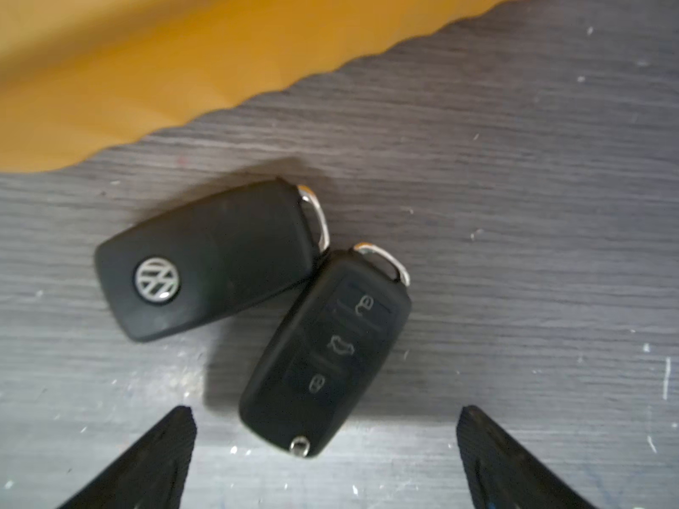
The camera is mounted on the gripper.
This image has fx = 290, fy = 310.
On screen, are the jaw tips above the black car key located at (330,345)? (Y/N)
N

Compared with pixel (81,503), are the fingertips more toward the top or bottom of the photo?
top

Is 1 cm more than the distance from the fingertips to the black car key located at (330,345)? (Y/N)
N

